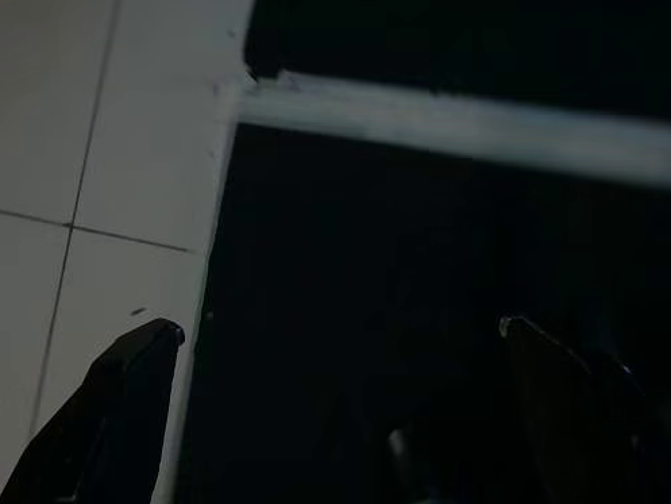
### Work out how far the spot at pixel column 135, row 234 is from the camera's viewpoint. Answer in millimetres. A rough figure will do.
535 mm

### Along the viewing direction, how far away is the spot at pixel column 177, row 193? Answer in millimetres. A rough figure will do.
533 mm

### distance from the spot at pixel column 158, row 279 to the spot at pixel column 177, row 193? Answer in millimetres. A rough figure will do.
86 mm

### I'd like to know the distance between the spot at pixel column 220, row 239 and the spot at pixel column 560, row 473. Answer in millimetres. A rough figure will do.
460 mm

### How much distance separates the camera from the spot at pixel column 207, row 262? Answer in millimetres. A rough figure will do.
520 mm

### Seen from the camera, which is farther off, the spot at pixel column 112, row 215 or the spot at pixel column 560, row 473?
The spot at pixel column 112, row 215

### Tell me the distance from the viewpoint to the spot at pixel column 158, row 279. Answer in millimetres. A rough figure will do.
526 mm

